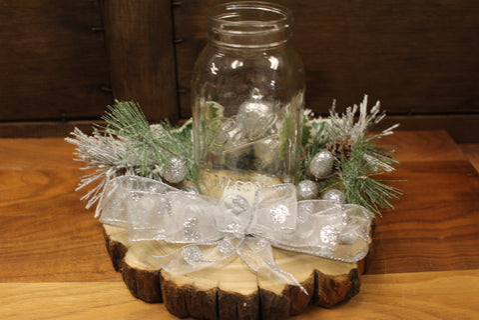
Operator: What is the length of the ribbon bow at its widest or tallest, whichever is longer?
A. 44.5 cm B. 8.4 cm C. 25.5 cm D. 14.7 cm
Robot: C
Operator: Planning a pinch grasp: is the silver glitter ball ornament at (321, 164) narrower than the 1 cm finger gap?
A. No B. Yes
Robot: A
